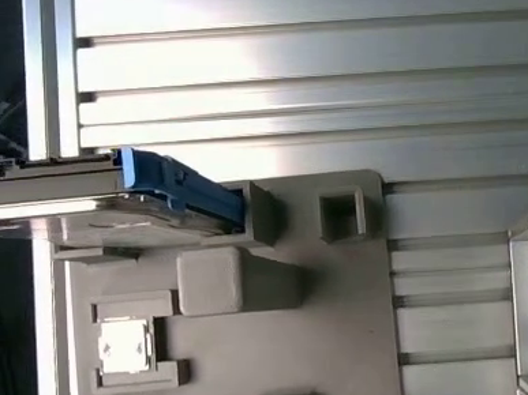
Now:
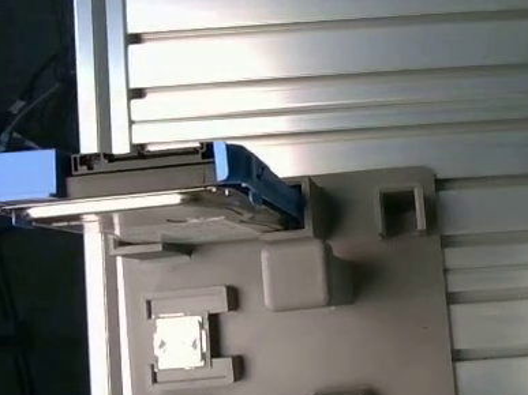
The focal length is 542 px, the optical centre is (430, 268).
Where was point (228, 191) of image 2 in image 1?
[143, 197]
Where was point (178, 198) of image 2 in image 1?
[92, 204]
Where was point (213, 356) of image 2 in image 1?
[159, 359]
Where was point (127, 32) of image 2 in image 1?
[76, 35]
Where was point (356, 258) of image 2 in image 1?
[303, 262]
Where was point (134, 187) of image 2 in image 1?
[46, 193]
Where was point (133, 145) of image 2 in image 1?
[81, 148]
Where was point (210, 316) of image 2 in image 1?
[155, 320]
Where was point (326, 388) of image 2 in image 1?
[272, 392]
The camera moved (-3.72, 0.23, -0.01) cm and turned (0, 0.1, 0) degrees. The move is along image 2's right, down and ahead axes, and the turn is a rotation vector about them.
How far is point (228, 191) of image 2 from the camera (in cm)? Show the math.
Same point in image 1: (143, 197)
Lens distortion: small
Corrected for the turn = (143, 197) rotated by (0, -0.1, 0) degrees = (142, 197)
Shift in x = 142 - 228 = -86 px
Pixels from centre = 142 - 430 = -288 px
Depth = (focal length * move right - pixels from centre * move ahead) / shift = (542 * (-3.72) - (-288) * (-0.01)) / (-86) = (-2016.24 - 2.88) / (-86) = -2019.12 / (-86) = 23.5 cm
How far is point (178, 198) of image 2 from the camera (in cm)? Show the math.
Same point in image 1: (92, 204)
Lens distortion: small
Corrected for the turn = (92, 204) rotated by (0, -0.1, 0) degrees = (91, 204)
Shift in x = 91 - 178 = -87 px
Pixels from centre = 91 - 430 = -339 px
Depth = (focal length * move right - pixels from centre * move ahead) / shift = (542 * (-3.72) - (-339) * (-0.01)) / (-87) = (-2016.24 - 3.39) / (-87) = -2019.63 / (-87) = 23.2 cm
